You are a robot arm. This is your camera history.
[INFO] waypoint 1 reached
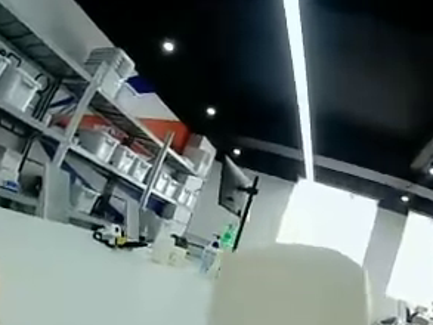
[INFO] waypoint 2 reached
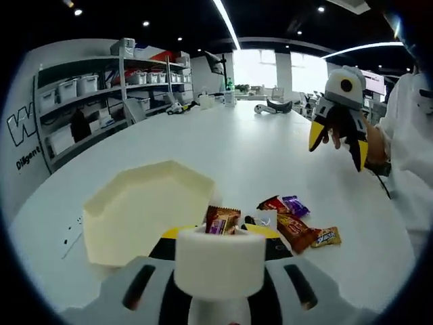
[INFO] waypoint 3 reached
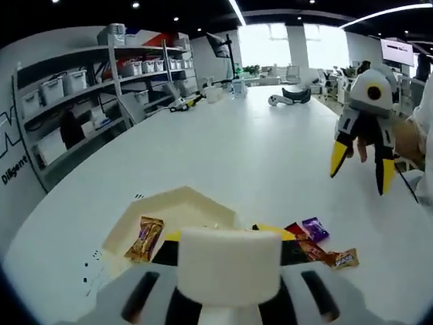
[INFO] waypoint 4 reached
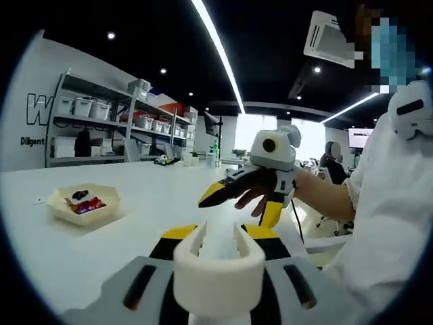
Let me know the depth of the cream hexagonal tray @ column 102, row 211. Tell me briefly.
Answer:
Depth: 0.19 meters.
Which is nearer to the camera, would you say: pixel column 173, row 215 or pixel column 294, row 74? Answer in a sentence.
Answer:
Pixel column 173, row 215 is nearer the lens.
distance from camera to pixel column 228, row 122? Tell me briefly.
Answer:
Roughly 5.72 meters.
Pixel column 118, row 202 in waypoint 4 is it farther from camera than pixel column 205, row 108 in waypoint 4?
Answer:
no
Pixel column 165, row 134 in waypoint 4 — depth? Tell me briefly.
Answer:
Close to 3.23 meters.
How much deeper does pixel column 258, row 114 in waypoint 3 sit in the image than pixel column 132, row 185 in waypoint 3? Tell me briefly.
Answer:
Roughly 0.30 meters farther from the camera.
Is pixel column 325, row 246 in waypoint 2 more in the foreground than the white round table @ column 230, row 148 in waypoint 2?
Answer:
yes
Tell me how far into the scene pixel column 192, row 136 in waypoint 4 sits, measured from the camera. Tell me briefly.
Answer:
Roughly 4.67 meters from the viewpoint.
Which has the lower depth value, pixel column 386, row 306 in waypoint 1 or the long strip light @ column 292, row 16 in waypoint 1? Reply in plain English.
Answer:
Going with the long strip light @ column 292, row 16 in waypoint 1.
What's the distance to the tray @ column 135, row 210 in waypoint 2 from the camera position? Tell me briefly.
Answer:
0.18 meters or so.
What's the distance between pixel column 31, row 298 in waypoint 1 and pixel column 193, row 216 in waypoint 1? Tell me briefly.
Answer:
About 5.08 meters apart.
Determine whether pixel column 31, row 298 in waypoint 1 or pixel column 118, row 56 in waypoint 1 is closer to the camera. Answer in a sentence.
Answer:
That's pixel column 31, row 298 in waypoint 1.
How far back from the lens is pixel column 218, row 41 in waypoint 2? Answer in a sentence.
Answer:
That's 3.57 meters.
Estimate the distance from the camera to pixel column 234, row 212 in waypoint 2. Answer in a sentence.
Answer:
It's about 0.17 meters away.
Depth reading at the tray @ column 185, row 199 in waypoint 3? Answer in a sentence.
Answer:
The tray @ column 185, row 199 in waypoint 3 sits about 0.28 meters away.
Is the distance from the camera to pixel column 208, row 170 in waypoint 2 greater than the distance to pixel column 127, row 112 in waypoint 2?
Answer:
no
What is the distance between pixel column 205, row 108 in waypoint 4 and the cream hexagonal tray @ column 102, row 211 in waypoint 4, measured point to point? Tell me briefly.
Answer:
Around 5.83 meters.
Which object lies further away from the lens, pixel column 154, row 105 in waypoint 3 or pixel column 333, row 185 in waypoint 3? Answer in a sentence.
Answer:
Pixel column 154, row 105 in waypoint 3 is further away.
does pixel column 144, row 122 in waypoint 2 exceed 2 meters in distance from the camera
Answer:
no
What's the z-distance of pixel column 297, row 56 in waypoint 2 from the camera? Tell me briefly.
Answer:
Close to 3.70 meters.
